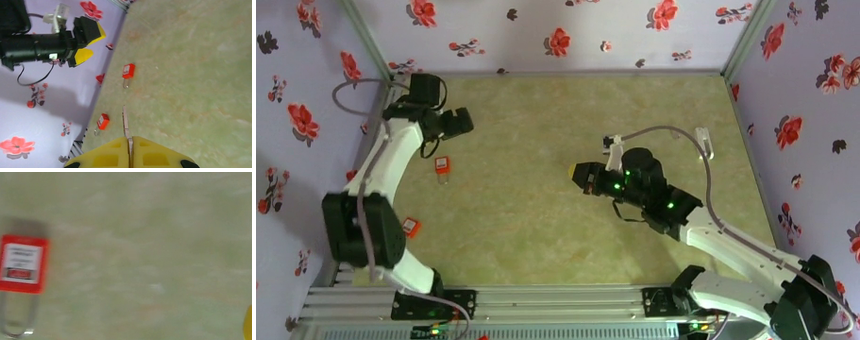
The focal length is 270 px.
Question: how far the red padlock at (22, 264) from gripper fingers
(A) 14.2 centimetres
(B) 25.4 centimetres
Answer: A

